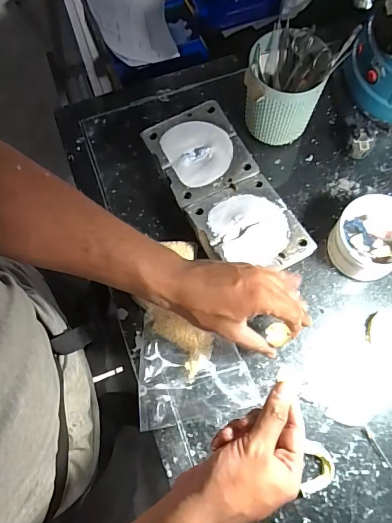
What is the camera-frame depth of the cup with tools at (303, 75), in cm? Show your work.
Opposite edges: (361, 26), (256, 139)
Actual size across the view ≈ 20.5 cm
Size in pixels = √((361 − 256)² + (139 − 26)²) = 154 px
Focal length ≈ 390 px
Distance from the camera = focal length × actual size / size in pixels = 390 × 20.5 / 154 = 51.9 cm
